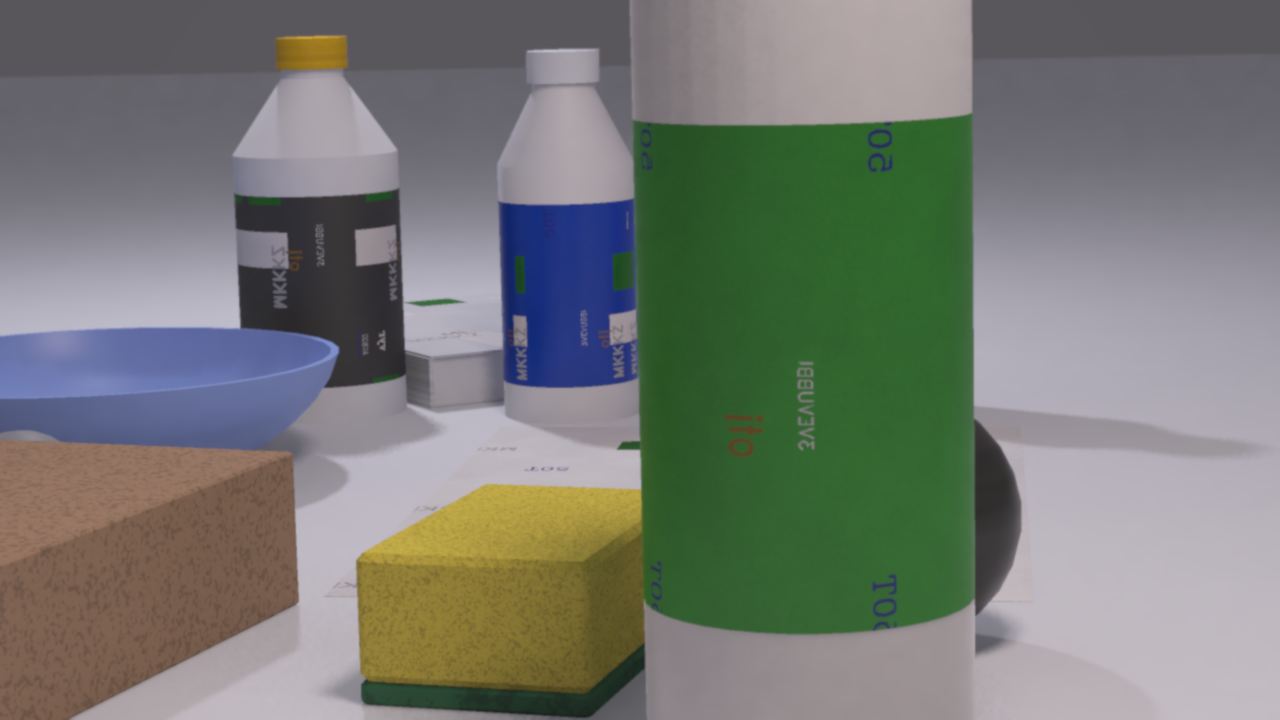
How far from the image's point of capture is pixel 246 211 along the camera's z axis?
1105 millimetres

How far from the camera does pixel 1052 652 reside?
0.710m

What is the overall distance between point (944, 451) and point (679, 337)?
2.49 inches

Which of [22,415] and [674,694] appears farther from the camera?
[22,415]

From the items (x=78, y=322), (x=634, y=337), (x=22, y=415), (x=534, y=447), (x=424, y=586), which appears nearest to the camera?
(x=424, y=586)

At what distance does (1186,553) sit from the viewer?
825 millimetres

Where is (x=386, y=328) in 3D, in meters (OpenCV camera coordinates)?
(-0.107, -0.013, 1.115)

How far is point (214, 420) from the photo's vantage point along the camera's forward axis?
93.6cm

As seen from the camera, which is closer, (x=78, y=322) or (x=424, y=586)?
(x=424, y=586)

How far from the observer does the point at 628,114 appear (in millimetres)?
3502

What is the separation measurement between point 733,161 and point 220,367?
54.8cm

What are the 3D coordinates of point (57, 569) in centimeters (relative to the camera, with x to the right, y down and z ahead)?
(-14.5, 5.2, 65.9)

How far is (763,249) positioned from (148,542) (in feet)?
0.722

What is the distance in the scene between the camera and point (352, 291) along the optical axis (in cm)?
110.1

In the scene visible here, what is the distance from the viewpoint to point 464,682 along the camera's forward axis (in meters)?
0.664

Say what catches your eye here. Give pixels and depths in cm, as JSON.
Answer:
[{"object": "sponge", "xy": [507, 603], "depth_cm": 65.7}]

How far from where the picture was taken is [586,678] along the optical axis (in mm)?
655

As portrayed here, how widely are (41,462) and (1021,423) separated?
442 mm
